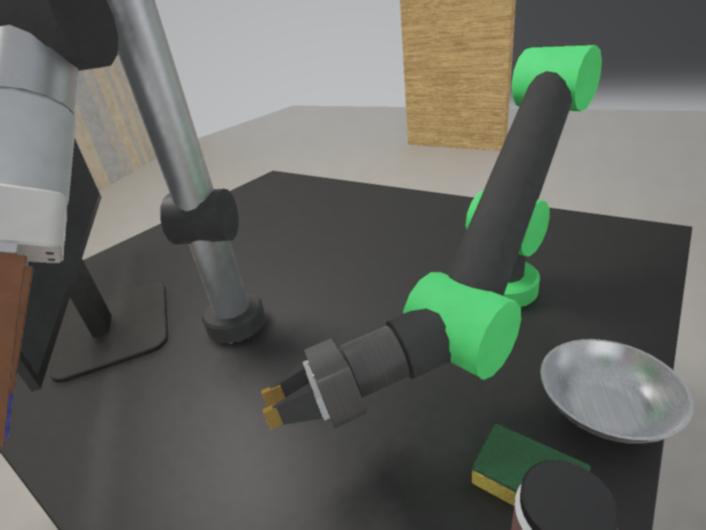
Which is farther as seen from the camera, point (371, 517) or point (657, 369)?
point (657, 369)

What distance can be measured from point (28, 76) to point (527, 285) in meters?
0.616

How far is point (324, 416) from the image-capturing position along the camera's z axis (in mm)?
368

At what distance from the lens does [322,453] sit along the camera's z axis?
477mm

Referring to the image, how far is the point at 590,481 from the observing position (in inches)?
11.90

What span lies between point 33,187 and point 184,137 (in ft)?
0.830

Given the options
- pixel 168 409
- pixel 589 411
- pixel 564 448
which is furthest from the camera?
pixel 168 409

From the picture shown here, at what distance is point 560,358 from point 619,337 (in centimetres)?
12.0

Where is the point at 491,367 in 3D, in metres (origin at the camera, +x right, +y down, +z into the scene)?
(0.136, 0.100, 0.415)

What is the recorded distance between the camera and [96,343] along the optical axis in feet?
2.261

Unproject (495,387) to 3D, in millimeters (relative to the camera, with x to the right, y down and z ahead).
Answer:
(176, 151, 526)

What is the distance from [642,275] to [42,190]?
0.783 metres

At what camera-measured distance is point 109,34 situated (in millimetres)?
352

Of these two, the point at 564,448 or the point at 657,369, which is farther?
the point at 657,369

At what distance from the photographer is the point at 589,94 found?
0.588 metres

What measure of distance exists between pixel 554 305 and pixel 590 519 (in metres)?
0.408

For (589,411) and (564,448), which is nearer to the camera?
(564,448)

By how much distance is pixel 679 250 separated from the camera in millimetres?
728

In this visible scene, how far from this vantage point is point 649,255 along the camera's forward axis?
0.725 metres

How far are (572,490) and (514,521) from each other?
49mm

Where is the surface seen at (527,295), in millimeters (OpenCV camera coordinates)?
(261, 46, 638)

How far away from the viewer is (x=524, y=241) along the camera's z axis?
587 mm

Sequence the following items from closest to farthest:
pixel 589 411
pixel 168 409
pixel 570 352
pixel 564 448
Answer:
pixel 564 448 → pixel 589 411 → pixel 570 352 → pixel 168 409
